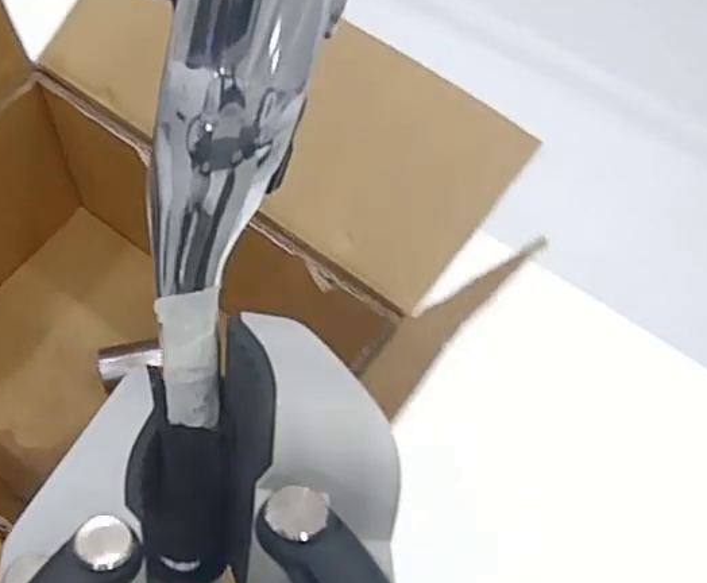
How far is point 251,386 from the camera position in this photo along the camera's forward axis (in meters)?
0.11

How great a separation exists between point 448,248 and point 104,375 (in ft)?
0.86

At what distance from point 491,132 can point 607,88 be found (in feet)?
4.36

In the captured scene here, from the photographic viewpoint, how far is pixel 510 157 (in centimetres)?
38.7

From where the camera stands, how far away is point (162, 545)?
0.365 feet

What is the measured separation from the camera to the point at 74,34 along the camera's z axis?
0.42m

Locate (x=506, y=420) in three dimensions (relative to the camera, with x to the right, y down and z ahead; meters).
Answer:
(0.115, 0.104, 0.526)

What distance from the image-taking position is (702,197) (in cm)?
147.6

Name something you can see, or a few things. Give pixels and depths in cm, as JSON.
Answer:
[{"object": "ratchet wrench", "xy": [239, 68], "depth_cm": 8.6}]

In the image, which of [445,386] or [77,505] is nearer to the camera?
[77,505]

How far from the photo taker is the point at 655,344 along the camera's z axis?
57.3 cm

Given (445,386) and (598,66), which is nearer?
(445,386)

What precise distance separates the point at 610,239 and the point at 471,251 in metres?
0.91

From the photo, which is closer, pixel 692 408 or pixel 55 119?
pixel 55 119

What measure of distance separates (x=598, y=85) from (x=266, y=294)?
1346 mm

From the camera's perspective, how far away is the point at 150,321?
51.3cm

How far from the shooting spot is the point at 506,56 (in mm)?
1579

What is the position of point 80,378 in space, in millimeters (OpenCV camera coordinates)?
(-213, 73, 480)
